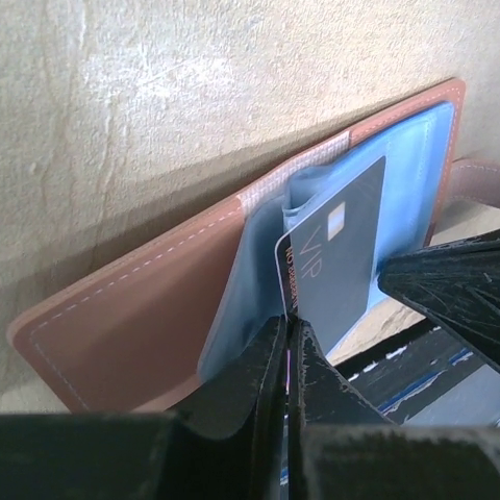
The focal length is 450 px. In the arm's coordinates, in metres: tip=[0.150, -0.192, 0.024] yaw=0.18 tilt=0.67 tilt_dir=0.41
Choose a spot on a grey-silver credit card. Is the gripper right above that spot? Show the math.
Grey-silver credit card: at (340, 255)
Going straight down, the gripper lands at: (258, 294)
Gap right in the picture ≈ 0.026 m
Gap up in the picture ≈ 0.014 m
Picture right, in the arm's axes = (cos(yaw), sin(yaw)) = (cos(0.18), sin(0.18)) = (0.984, 0.179)
Picture up, in the arm's axes = (-sin(yaw), cos(yaw)) = (-0.179, 0.984)
Move = gap right × picture right + gap up × picture up = 0.026 × (0.984, 0.179) + 0.014 × (-0.179, 0.984) = (0.023, 0.018) m
Target = tip + move = (0.150, -0.192) + (0.023, 0.018) = (0.173, -0.174) m
Distance to move = √(0.023² + 0.018²) = 0.029 m
Lined up (within 0.02 m)? 0.029 ≥ 0.02, so no
